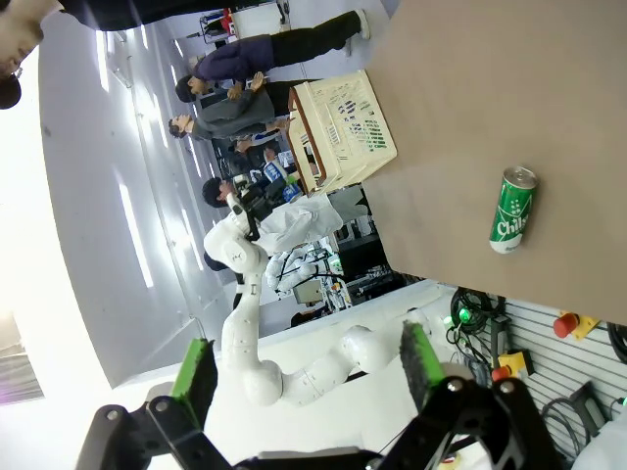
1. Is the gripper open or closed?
The gripper is open.
2. If I'm looking through this camera, how far away is the green can @ (512, 209) in cm?
It's roughly 44.1 cm from the lens.
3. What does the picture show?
A sideways view from a gripper shows a green can and a cream plastic basket on a brown table, with a white robot arm and several people in the background.
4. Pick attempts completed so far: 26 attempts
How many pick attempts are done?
26 attempts
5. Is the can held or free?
The can is free, resting on the table away from the gripper.
